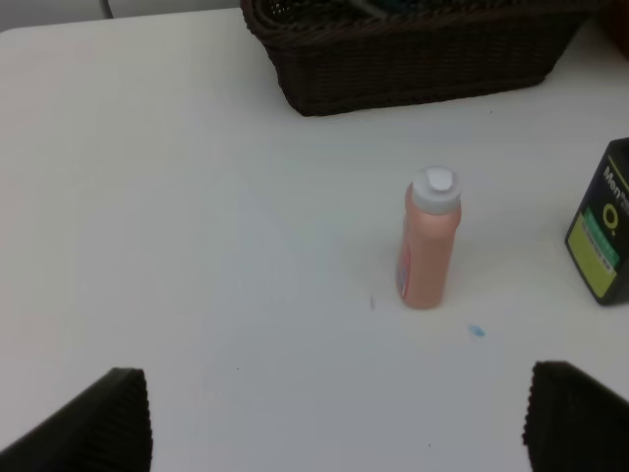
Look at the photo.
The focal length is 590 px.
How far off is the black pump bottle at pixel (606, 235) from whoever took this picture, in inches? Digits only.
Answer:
15.2
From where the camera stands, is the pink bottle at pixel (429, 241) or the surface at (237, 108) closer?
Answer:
pink bottle at pixel (429, 241)
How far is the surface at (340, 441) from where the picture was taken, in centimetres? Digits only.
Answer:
36.2
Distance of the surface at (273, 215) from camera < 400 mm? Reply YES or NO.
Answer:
NO.
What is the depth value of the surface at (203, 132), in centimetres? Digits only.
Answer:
55.6
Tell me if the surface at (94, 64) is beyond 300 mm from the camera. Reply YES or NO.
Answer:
YES.
